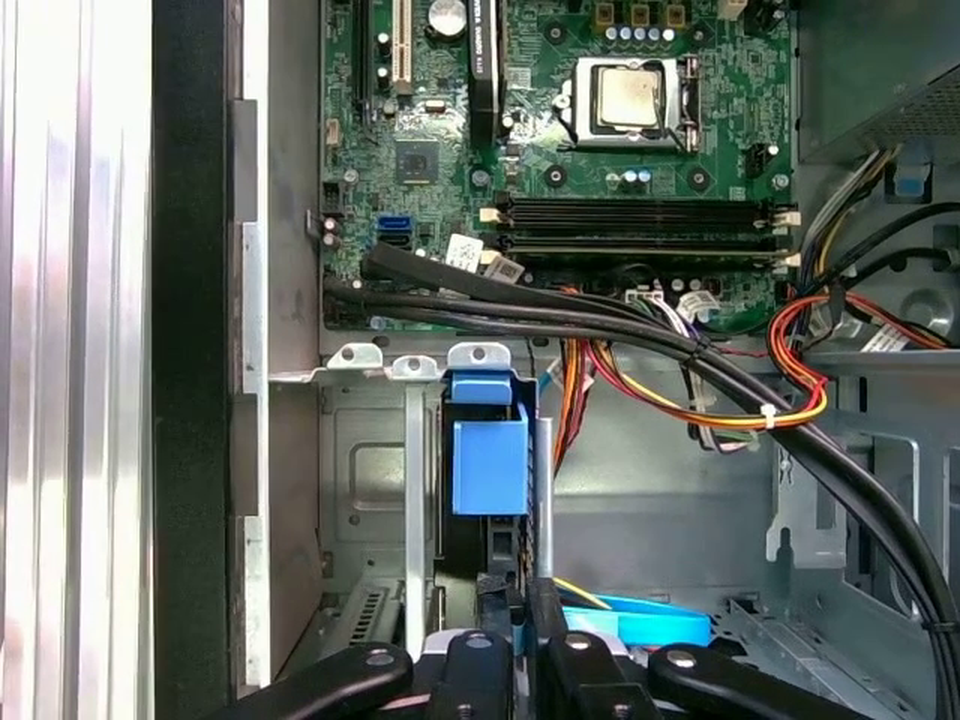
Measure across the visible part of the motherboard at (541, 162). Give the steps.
Real size ≈ 24.7 cm
Endpoints: (321, 162), (791, 162)
Apparent size = 791 − 321 = 470 px
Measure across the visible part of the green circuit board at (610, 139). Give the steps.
Real size ≈ 24.6 cm
Endpoints: (321, 139), (789, 139)
Apparent size = 789 − 321 = 468 px
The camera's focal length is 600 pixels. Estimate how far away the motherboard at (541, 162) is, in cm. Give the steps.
Depth = focal length × real size ÷ apparent size = 600 × 24.7 ÷ 470 = 31.5 cm
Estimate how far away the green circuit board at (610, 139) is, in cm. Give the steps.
Depth = focal length × real size ÷ apparent size = 600 × 24.6 ÷ 468 = 31.5 cm
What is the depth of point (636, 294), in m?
0.285
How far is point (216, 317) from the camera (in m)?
0.146
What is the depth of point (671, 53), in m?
0.308
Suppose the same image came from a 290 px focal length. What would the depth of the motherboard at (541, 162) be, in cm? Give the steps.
Depth = focal length × real size ÷ apparent size = 290 × 24.7 ÷ 470 = 15.2 cm
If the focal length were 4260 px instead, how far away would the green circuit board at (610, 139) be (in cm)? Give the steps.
Depth = focal length × real size ÷ apparent size = 4260 × 24.6 ÷ 468 = 223.9 cm
